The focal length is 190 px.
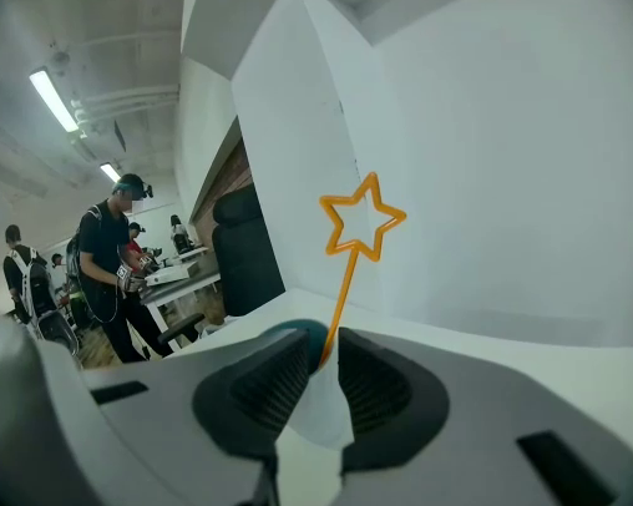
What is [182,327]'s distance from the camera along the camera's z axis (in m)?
0.732

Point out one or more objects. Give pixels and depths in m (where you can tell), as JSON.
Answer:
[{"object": "star stick", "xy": [342, 298]}, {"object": "thin orange star-topped stick", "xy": [361, 222], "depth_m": 0.294}]

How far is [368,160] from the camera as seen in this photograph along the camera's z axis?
258 mm

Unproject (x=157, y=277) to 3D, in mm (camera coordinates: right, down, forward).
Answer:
(-1042, 175, 1032)

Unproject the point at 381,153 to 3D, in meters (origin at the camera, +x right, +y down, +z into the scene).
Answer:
(0.093, -0.140, 0.237)

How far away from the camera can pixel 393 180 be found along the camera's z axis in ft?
0.791

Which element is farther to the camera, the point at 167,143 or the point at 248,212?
the point at 167,143

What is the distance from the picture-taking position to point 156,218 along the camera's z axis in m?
3.573

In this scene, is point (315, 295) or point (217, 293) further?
point (217, 293)

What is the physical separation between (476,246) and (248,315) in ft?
1.560

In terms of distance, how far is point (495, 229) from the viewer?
16.4 cm

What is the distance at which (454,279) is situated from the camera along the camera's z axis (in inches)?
8.73

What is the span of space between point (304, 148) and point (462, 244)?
314 mm

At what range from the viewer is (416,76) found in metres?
0.157

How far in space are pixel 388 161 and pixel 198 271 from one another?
4.477ft

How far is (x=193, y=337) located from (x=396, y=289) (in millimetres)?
920

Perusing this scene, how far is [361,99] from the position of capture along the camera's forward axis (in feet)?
0.723

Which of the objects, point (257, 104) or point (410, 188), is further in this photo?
point (257, 104)
